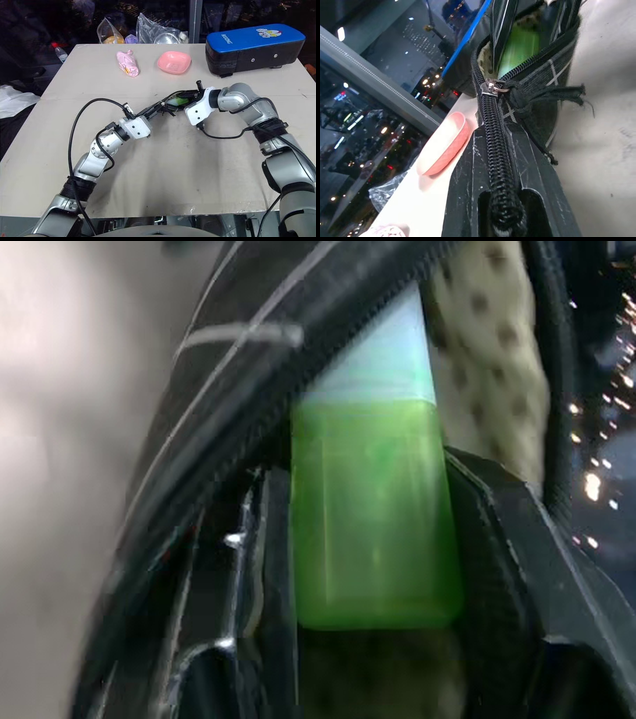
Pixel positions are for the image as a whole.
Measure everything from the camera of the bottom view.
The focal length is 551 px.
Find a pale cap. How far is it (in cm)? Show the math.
Position in the image: (371, 498)
Endpoints: (291, 469), (444, 456)
Size in pixels = sqrt((444 - 291)^2 + (469 - 456)^2) = 154 px
Physical size ≈ 2.4 cm
Distance from the camera = focal length * physical size / size in pixels = 551 * 2.4 / 154 = 8.6 cm
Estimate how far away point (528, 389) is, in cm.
10.0
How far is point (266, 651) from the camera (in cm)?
6.3
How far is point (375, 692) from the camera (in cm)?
8.1
